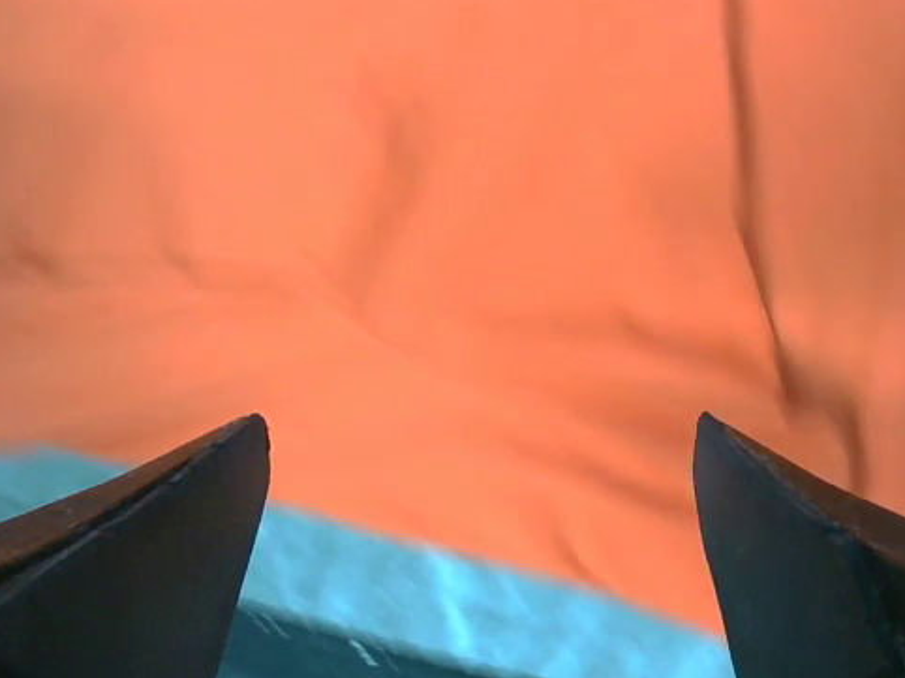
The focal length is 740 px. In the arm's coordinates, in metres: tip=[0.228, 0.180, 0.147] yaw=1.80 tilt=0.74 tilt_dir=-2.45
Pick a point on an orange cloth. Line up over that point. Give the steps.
Orange cloth: pixel (477, 190)
Where the gripper would land: (631, 317)
Gap right in the image ≈ -0.060 m
Gap up in the image ≈ 0.046 m
Image right, in the arm's axes = (cos(yaw), sin(yaw)) = (cos(1.80), sin(1.80)) = (-0.227, 0.974)
Image up, in the arm's axes = (-sin(yaw), cos(yaw)) = (-0.974, -0.227)
Move = gap right × image right + gap up × image up = -0.060 × (-0.227, 0.974) + 0.046 × (-0.974, -0.227) = (-0.031, -0.069) m
Target = tip + move = (0.228, 0.180) + (-0.031, -0.069) = (0.197, 0.111) m
Length of the move = √((-0.031)² + (-0.069)²) = 0.076 m
Already lined up (within 0.02 m)? 0.076 ≥ 0.02, so no
